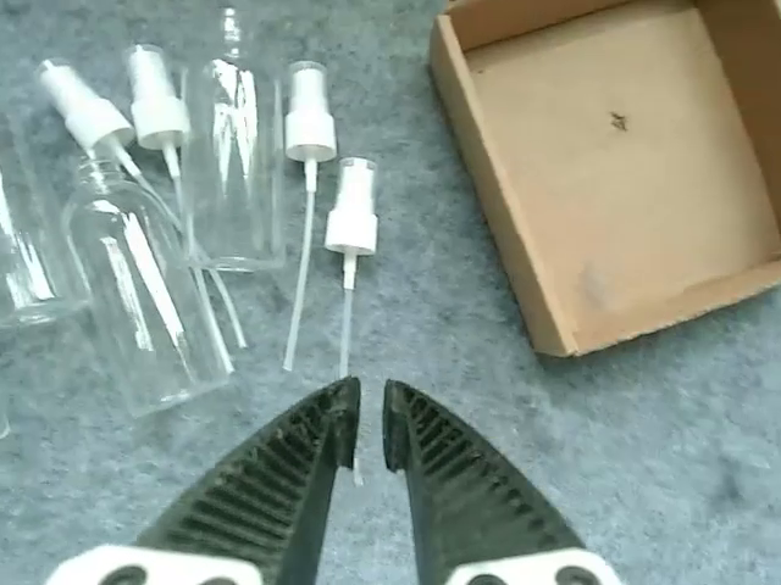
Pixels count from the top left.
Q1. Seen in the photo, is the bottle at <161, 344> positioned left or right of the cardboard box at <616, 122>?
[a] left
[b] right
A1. [a]

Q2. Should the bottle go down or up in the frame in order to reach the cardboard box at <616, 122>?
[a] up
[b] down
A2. [a]

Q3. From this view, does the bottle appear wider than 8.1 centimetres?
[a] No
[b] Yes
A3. [a]

